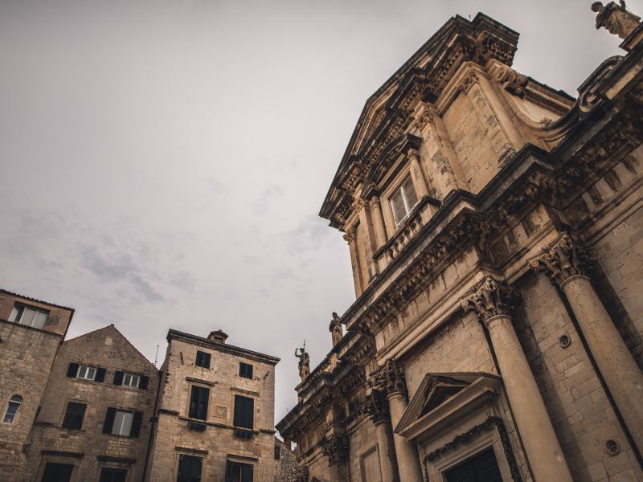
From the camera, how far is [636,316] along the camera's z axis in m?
7.59

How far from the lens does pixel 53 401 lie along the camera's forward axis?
25609mm

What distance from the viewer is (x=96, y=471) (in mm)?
24938

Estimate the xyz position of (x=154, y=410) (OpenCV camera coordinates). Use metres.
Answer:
(-10.18, 10.33, 28.28)

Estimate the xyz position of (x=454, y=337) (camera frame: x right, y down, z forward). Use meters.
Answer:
(3.02, 2.20, 10.52)

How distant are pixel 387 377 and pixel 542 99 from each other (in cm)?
969

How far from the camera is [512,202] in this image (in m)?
9.80

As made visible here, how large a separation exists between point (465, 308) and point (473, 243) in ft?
4.75

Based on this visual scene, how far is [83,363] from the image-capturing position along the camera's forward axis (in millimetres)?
27953

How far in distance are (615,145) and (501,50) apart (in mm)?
6667

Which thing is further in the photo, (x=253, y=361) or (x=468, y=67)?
(x=253, y=361)

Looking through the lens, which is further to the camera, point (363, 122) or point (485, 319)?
point (363, 122)

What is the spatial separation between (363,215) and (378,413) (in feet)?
22.6

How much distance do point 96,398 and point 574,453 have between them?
2667 cm

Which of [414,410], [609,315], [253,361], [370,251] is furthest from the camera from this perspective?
[253,361]

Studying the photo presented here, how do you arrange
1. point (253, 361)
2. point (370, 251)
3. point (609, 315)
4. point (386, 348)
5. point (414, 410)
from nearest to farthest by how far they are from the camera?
1. point (609, 315)
2. point (414, 410)
3. point (386, 348)
4. point (370, 251)
5. point (253, 361)

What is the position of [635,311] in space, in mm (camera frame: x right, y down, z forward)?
(5170, 1158, 7629)

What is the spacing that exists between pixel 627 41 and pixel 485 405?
7.81 m

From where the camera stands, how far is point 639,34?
911 cm

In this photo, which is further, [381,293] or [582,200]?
[381,293]

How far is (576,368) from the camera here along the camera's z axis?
26.0ft

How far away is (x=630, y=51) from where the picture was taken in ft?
30.2

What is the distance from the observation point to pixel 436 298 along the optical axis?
11.1 meters
